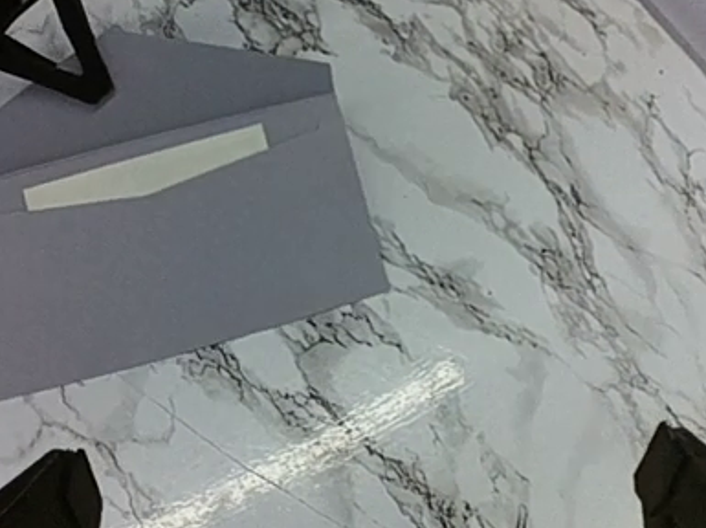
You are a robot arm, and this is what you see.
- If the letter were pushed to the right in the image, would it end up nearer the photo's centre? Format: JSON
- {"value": "yes"}
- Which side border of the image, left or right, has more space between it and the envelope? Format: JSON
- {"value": "right"}
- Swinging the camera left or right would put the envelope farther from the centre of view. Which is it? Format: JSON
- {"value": "right"}
